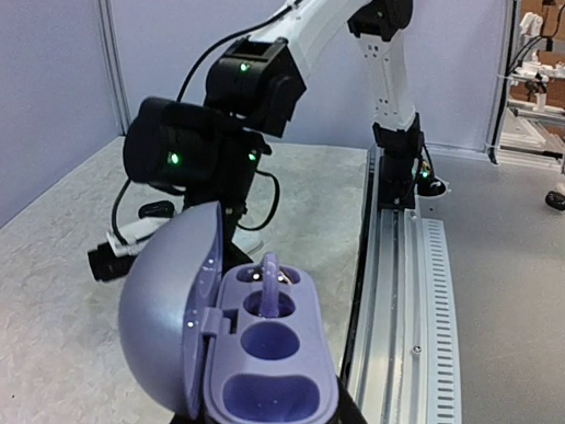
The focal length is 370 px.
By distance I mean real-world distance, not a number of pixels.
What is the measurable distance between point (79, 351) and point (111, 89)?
81.0cm

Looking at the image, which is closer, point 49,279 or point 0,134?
point 49,279

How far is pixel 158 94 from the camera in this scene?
98.1cm

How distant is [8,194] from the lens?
0.661m

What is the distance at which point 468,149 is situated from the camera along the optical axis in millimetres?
845

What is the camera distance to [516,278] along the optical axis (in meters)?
0.483

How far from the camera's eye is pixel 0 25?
0.555 meters

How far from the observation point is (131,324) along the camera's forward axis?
2.42 inches

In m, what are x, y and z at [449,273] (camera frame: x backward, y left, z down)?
(-0.504, -0.243, 0.090)

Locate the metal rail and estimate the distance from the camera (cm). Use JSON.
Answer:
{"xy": [412, 304], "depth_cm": 46.2}

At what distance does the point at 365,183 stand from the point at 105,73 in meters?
0.769

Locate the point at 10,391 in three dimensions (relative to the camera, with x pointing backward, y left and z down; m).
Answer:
(-0.340, 0.333, 0.227)

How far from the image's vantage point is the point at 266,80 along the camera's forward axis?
301mm

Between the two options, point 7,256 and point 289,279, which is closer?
point 289,279

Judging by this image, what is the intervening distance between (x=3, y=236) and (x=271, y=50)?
0.658 m

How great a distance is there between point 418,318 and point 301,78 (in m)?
0.321

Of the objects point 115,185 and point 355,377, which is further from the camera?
point 115,185

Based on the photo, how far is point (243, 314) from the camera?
86mm

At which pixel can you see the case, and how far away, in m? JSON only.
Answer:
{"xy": [269, 369], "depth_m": 0.072}
